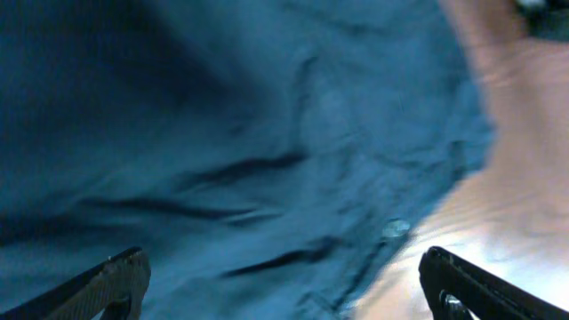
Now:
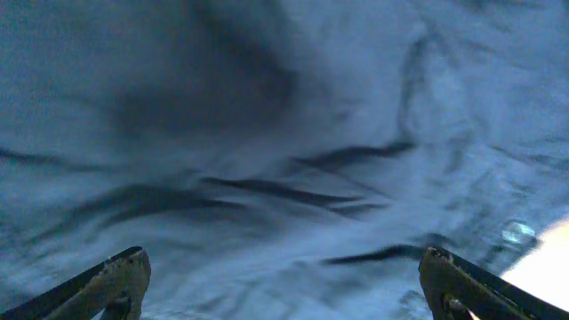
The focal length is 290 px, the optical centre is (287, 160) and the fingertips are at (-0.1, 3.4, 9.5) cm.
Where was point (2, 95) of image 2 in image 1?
out of view
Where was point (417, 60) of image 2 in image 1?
[306, 79]
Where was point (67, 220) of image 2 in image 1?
out of view
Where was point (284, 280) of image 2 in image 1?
[182, 298]
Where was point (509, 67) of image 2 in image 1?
[385, 86]
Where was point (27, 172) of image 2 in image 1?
out of view
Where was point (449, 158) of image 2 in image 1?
[339, 167]
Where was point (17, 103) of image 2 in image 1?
out of view
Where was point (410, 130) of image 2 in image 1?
[302, 142]
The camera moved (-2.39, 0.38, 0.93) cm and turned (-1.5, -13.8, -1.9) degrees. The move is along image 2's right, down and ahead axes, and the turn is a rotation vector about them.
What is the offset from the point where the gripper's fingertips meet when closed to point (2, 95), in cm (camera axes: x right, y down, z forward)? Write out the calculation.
Match in image 1: out of view, so can't triangulate
Estimated depth ≈ 15.7 cm
Right of the camera ≈ -15.6 cm
Down from the camera ≈ -3.6 cm
Offset = (right, down, depth) - fingertips = (-15.6, -3.6, 15.7) - (-0.1, 3.4, 9.5) = (-15.5, -7.0, 6.2) cm
Between the fingers? no
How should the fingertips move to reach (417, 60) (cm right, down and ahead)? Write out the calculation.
Match in image 1: (306, 79)
Lens distortion: small
Without the rotation = (306, 79) rotated by (1.5, 13.8, 1.9) degrees = (382, 69)
Disparity in x = 382 - 417 = -35 px
Pixels from centre = 382 - 287 = 95 px
Depth = (focal length × move right - pixels from centre × move ahead) / disparity = (290 × (-2.39) - 95 × 0.93) / (-35) = (-693.1 - 88.35) / (-35) = -781.45 / (-35) = 22.3 cm
Right of the camera ≈ 10.1 cm
Down from the camera ≈ -7.8 cm
Offset = (right, down, depth) - fingertips = (10.1, -7.8, 22.3) - (-0.1, 3.4, 9.5) = (10.2, -11.2, 12.8) cm
Between the fingers? no
